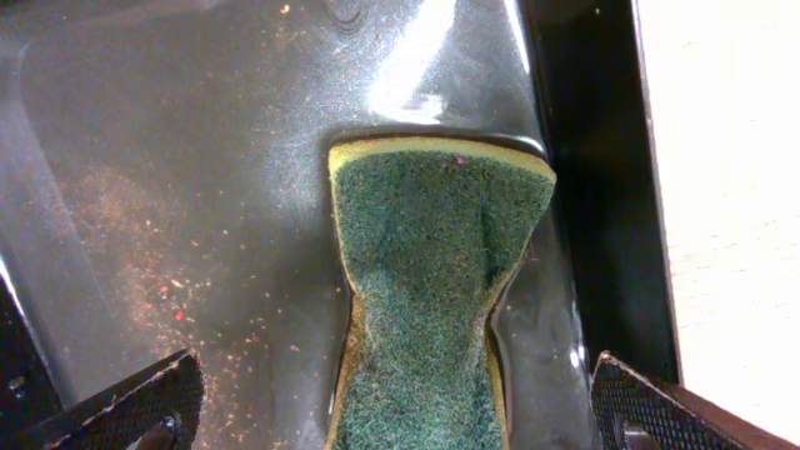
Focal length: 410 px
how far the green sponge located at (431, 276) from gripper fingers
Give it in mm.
25 millimetres.

